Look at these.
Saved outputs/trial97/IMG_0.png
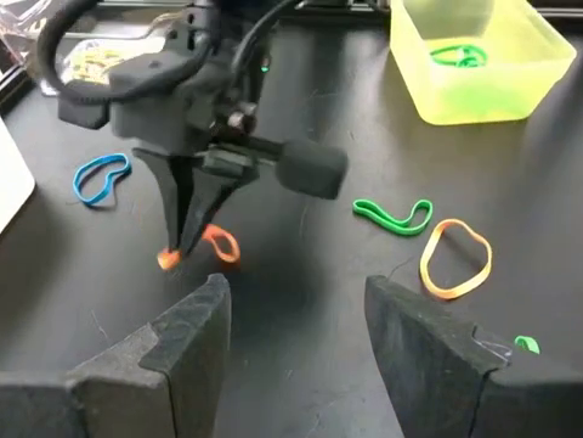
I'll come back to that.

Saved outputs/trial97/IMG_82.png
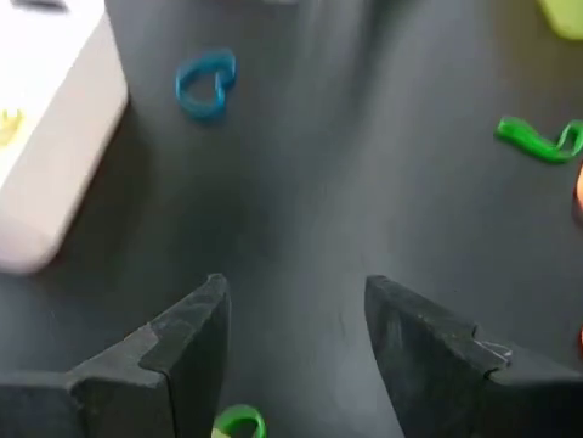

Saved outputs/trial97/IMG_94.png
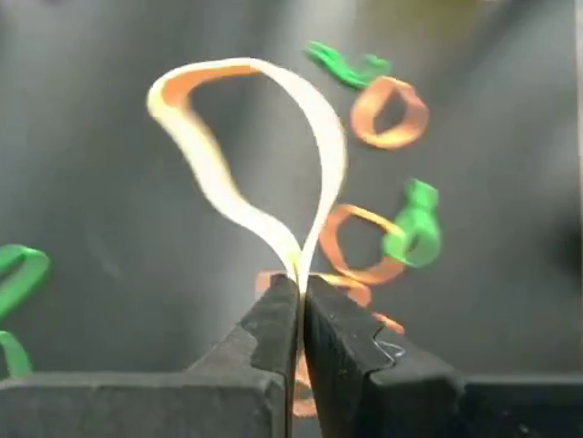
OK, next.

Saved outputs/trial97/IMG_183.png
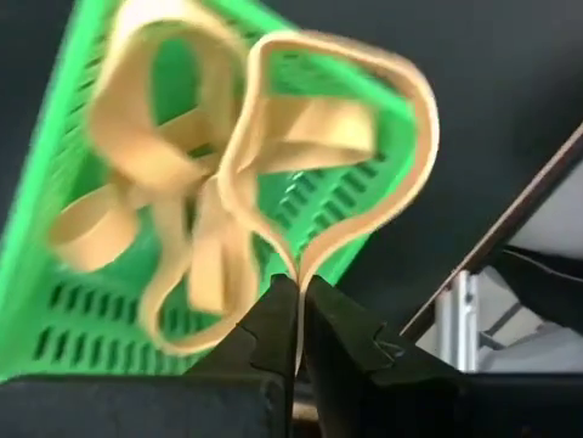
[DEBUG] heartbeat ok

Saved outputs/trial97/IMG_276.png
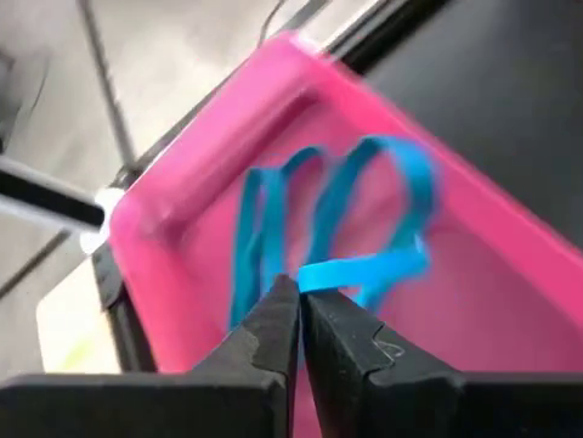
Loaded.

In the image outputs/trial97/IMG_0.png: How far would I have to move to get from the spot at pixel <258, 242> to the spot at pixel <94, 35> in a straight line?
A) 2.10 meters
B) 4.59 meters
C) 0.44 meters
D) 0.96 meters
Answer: C) 0.44 meters
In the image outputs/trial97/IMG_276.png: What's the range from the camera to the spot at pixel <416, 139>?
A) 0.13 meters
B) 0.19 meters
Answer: B) 0.19 meters
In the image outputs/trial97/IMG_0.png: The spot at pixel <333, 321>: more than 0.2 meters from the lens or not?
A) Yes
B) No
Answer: A) Yes
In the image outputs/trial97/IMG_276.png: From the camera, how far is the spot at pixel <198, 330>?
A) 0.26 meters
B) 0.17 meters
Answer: A) 0.26 meters
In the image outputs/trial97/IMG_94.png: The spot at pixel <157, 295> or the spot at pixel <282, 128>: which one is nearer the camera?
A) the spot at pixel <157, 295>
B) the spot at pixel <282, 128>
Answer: A) the spot at pixel <157, 295>
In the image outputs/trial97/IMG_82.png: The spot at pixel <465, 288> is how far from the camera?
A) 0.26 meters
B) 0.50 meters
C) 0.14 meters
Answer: A) 0.26 meters
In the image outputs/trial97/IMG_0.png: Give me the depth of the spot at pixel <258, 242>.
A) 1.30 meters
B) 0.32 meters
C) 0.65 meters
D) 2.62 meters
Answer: B) 0.32 meters
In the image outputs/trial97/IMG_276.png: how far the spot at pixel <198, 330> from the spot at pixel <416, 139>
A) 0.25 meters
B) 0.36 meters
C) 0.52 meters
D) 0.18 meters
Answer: D) 0.18 meters
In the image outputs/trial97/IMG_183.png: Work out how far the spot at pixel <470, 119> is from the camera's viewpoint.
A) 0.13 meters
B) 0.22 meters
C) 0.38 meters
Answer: B) 0.22 meters
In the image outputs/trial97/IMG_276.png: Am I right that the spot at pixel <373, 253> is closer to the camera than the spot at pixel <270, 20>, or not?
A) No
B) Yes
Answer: B) Yes
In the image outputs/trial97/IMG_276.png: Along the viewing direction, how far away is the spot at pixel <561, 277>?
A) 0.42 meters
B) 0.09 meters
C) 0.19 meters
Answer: C) 0.19 meters
